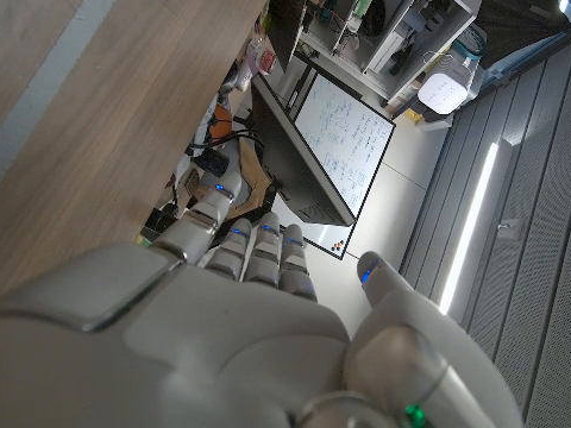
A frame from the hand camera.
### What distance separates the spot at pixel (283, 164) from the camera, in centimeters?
72.5 centimeters.

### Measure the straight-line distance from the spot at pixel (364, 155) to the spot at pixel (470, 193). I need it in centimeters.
89.5 centimeters.

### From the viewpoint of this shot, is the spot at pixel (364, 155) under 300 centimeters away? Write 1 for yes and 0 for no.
1

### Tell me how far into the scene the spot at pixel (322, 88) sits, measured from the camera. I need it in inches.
84.7 inches.

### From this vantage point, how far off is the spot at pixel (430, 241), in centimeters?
217.2 centimeters.

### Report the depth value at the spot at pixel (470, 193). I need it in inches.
77.5 inches.

